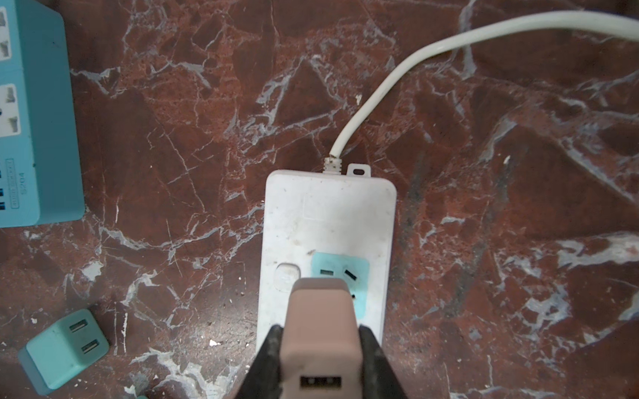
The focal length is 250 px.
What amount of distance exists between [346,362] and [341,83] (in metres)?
0.15

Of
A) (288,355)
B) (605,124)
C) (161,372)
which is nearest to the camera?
(288,355)

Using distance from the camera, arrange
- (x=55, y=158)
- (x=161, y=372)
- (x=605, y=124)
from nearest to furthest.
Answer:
(x=605, y=124) < (x=55, y=158) < (x=161, y=372)

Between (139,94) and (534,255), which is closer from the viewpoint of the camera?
(534,255)

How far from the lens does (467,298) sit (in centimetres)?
17.1

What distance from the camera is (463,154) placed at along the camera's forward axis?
0.542 ft

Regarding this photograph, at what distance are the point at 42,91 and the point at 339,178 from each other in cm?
22.9

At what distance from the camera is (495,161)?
0.16m

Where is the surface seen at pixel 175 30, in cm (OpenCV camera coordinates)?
(-10.9, -12.0, 18.6)

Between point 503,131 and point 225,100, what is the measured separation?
191 mm

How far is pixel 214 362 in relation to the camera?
20.0cm

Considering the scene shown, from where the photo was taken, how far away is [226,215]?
190 mm

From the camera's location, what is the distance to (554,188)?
6.27 inches

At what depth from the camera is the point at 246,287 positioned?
0.631 ft

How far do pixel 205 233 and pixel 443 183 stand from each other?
0.18m

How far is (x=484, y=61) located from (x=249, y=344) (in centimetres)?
24.8

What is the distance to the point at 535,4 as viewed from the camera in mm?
153

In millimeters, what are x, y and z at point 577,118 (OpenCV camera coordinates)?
(158, -47, 155)

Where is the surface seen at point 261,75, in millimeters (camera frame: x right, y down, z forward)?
(-43, -84, 179)

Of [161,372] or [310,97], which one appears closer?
[310,97]

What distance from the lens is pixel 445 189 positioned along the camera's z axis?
16.8cm

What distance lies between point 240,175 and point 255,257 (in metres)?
0.06

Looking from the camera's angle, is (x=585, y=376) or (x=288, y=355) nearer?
(x=288, y=355)
